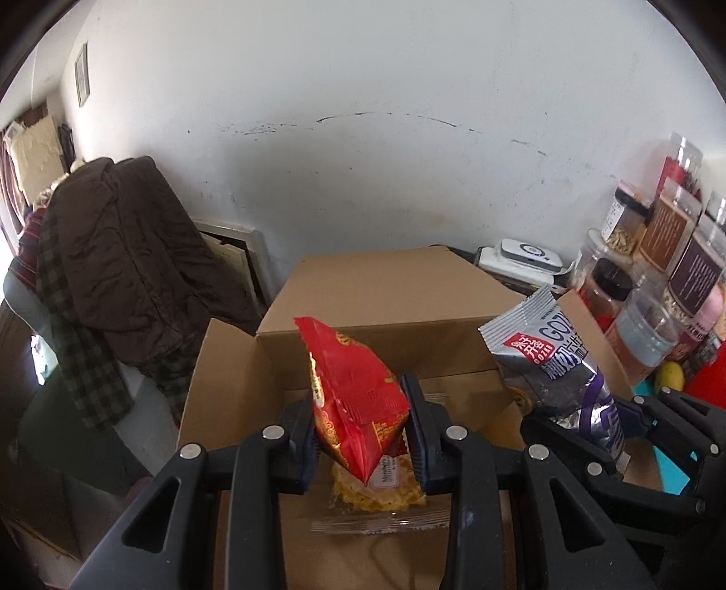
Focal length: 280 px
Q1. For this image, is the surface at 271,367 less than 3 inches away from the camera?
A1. Nope.

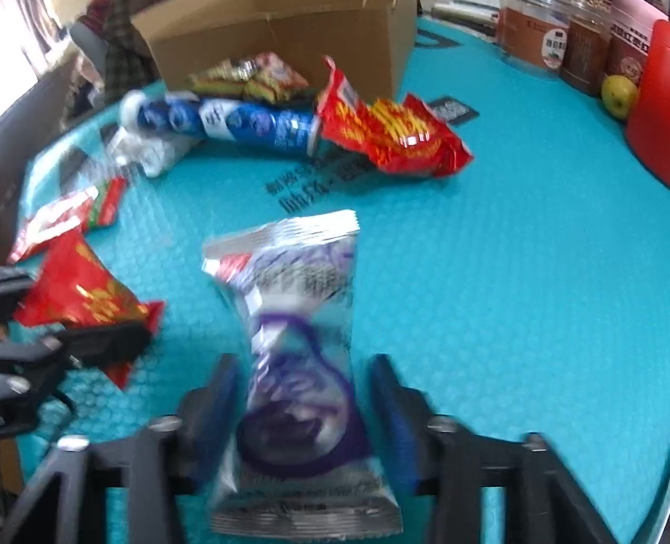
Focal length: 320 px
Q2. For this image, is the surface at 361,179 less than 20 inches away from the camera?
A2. Yep.

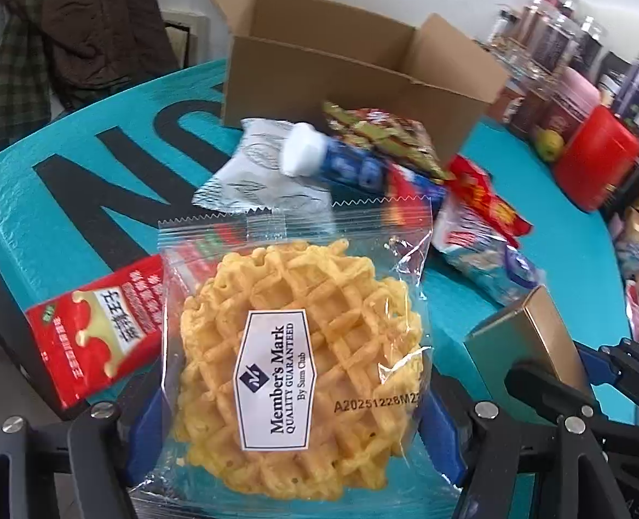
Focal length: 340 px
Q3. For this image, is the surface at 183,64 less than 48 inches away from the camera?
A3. Yep.

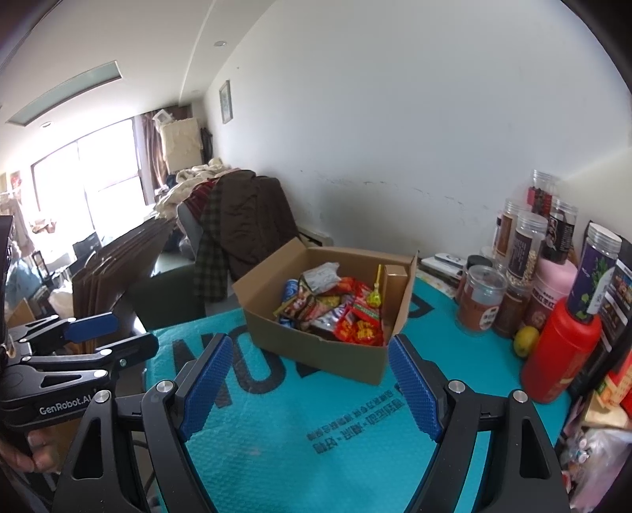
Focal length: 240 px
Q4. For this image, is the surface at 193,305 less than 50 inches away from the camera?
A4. Yep.

